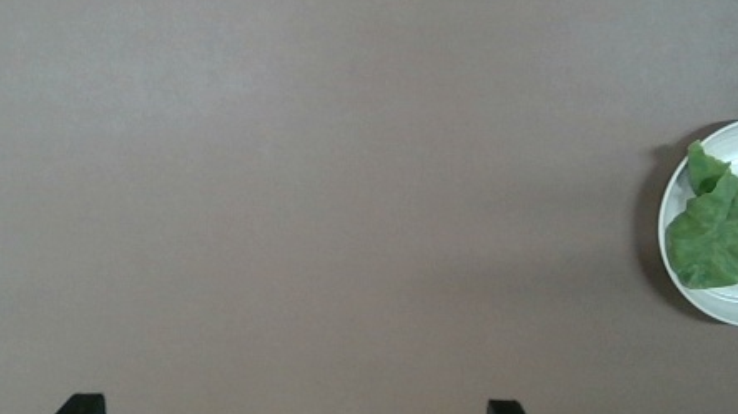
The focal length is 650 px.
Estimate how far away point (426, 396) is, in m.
0.65
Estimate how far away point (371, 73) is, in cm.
61.2
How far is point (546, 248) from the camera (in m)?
0.62
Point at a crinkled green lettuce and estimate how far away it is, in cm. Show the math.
Position in the image: (718, 238)
Endpoints: (705, 288), (735, 176)
Apparent span = √((735 − 705)² + (288 − 176)²) = 116 px
Real span ≈ 10.9 cm
Distance = focal length × real span ÷ apparent span = 650 × 10.9 ÷ 116 = 61.1 cm
